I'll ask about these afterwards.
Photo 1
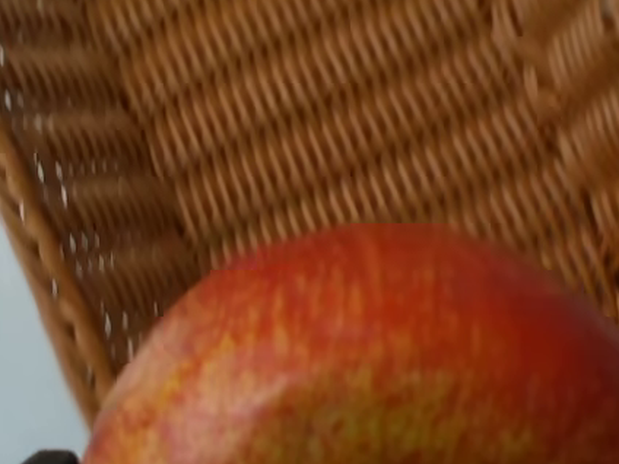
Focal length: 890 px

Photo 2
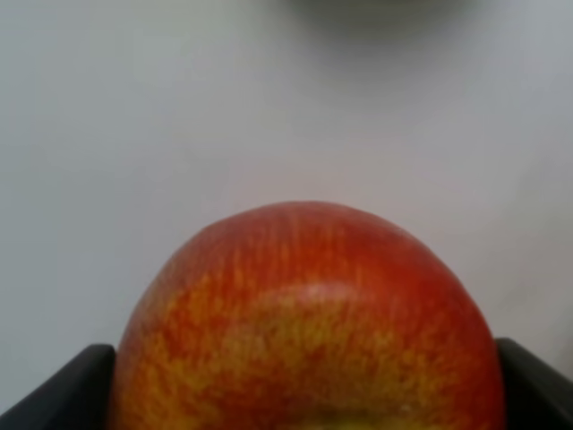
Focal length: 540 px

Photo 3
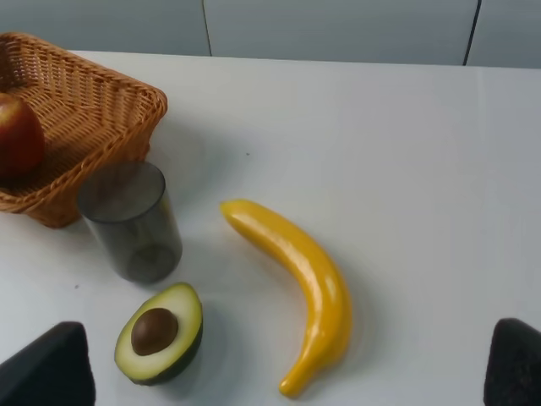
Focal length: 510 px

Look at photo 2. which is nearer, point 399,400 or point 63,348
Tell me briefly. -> That would be point 399,400.
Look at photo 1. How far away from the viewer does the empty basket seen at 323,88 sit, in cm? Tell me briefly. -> 31.1 centimeters from the camera.
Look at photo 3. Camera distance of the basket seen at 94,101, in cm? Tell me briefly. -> Depth: 57.8 centimeters.
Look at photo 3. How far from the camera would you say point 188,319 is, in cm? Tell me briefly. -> Depth: 38.7 centimeters.
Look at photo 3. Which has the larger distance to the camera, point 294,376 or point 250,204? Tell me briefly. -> Point 250,204 sits farther back.
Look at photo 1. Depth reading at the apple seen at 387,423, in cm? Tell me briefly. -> That's 8.4 centimeters.
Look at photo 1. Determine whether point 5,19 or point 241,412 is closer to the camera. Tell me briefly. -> Point 241,412 is nearer.
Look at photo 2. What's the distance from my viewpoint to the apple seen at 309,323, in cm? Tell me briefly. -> Close to 8.6 centimeters.
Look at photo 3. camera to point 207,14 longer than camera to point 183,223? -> yep
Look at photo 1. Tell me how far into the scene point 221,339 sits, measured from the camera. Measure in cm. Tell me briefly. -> About 9.1 centimeters from the camera.
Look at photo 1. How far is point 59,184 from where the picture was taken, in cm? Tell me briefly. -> Around 27.3 centimeters.
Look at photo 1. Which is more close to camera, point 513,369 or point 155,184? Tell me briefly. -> point 513,369
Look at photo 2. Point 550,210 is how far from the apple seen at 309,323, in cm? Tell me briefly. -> Roughly 10.0 centimeters in a straight line.
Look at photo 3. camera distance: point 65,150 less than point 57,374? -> nope
